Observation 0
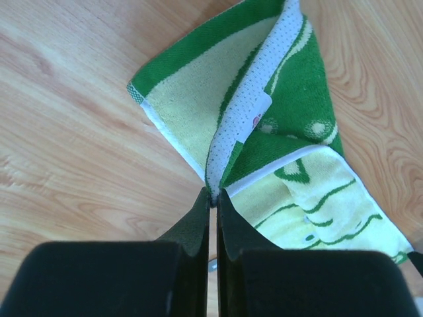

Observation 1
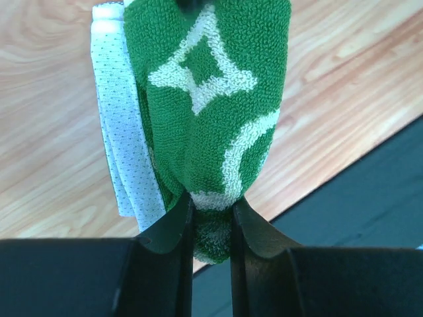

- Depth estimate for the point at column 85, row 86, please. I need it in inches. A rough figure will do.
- 5 inches
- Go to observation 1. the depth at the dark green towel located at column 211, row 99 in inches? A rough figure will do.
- 4 inches
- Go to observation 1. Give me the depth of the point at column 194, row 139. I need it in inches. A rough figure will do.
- 4 inches
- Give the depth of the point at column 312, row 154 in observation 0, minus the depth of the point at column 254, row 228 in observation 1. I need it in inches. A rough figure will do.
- 5 inches
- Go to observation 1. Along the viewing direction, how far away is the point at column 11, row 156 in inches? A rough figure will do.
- 5 inches
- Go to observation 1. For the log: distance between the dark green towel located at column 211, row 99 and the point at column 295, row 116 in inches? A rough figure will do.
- 3 inches
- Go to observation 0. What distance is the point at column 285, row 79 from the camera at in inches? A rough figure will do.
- 7 inches
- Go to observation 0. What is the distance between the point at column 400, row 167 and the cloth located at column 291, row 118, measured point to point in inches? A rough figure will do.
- 7 inches
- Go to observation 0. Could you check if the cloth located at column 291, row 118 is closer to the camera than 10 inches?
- Yes
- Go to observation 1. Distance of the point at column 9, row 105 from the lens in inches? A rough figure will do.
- 5 inches
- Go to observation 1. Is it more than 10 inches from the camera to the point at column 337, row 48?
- No
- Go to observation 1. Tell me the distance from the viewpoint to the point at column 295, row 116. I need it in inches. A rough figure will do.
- 6 inches
